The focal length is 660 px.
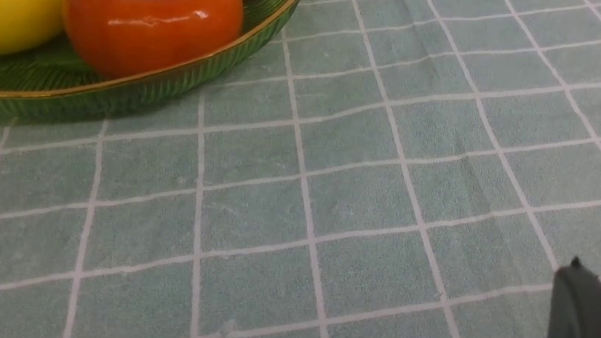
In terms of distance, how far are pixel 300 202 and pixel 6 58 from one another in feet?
0.716

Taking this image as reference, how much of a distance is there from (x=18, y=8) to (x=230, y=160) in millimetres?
151

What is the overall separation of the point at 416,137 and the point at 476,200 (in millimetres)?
50

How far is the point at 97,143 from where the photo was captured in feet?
1.118

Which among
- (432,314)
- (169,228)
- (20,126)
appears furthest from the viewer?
(20,126)

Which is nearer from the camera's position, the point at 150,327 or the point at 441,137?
the point at 150,327

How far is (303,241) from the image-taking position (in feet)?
0.925

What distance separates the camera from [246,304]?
10.33 inches

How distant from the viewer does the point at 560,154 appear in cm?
30.5

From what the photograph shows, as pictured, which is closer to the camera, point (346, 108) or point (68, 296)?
point (68, 296)

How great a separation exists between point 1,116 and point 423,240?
0.232m

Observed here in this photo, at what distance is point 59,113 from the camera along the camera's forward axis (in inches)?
13.22

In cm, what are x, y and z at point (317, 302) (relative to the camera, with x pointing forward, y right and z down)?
(25.9, 0.7, 5.2)

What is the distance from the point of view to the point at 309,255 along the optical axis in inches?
10.87

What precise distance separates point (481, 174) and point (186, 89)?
0.156m

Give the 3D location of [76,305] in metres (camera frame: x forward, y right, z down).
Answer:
(0.271, -0.088, 0.054)

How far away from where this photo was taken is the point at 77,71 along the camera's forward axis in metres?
0.391

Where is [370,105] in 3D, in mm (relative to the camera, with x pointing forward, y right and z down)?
(344, 37, -34)

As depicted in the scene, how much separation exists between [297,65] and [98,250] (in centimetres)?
15.3

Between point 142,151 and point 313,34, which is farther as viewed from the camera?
point 313,34

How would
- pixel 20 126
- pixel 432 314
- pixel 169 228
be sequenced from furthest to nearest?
pixel 20 126 > pixel 169 228 > pixel 432 314

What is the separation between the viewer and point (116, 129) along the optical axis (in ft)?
1.139

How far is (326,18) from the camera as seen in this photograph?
0.411 meters
